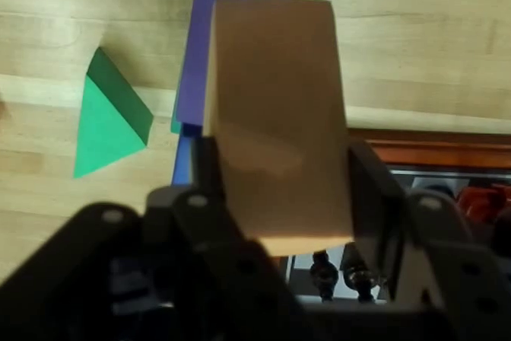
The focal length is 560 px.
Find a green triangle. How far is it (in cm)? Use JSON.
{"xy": [114, 138], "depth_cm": 40.4}
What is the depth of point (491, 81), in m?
0.388
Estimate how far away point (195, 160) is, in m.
0.150
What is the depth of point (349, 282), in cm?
48.7
